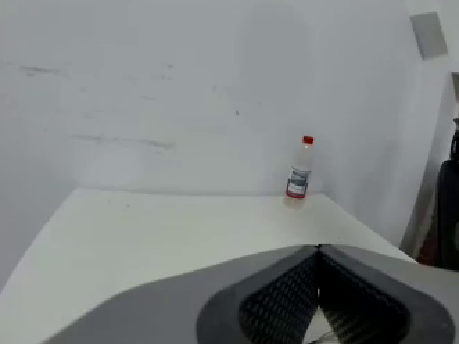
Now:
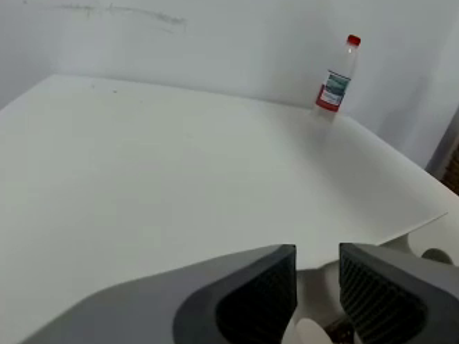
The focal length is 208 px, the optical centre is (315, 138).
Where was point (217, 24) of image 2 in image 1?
[197, 143]
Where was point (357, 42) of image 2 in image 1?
[310, 140]
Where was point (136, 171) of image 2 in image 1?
[151, 273]
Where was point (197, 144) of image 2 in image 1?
[189, 249]
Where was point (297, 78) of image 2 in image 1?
[269, 172]
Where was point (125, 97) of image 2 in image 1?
[135, 210]
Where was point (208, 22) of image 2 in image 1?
[191, 143]
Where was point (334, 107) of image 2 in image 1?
[301, 195]
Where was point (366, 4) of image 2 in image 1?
[319, 100]
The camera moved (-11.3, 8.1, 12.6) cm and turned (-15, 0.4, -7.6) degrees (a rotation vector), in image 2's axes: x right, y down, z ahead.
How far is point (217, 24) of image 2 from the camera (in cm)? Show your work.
In image 1: (197, 143)
Lens distortion: too large to triangulate
Depth ≈ 40.4 cm
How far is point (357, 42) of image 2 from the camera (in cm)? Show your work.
In image 1: (310, 140)
Lens distortion: too large to triangulate
Depth ≈ 49.2 cm
